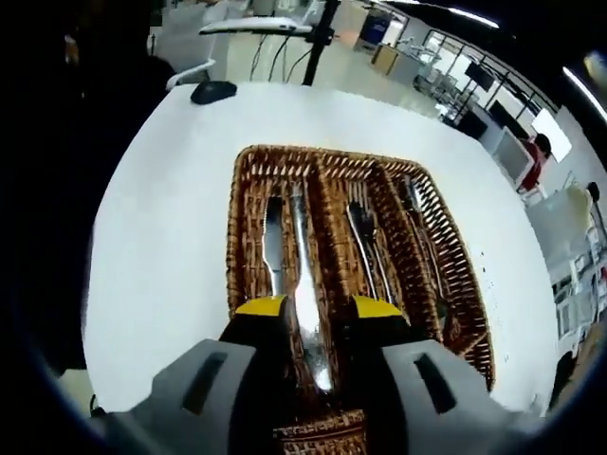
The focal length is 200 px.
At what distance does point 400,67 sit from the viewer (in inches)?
129.96

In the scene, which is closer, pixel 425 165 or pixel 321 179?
pixel 321 179

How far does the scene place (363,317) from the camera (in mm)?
86

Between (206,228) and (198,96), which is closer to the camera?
(206,228)

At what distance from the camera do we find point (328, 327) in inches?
6.43

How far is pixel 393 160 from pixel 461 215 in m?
0.216

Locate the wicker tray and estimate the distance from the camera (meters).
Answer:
[248,247], 0.193 meters

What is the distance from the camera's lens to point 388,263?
214 mm

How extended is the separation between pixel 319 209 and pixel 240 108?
28.5 centimetres

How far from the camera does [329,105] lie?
0.429 meters

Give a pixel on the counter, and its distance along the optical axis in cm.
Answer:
[160,247], 16.7 cm

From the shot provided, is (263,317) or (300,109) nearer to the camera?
(263,317)

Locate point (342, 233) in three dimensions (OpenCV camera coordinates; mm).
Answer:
(33, 23, 227)

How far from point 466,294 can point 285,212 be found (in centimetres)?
24.4

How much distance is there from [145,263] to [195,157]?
163 mm

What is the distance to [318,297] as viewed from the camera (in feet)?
0.585

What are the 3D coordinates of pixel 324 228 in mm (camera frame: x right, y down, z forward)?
(11, 15, 197)

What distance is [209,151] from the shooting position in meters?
0.259

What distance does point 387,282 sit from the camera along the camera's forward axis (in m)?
0.201
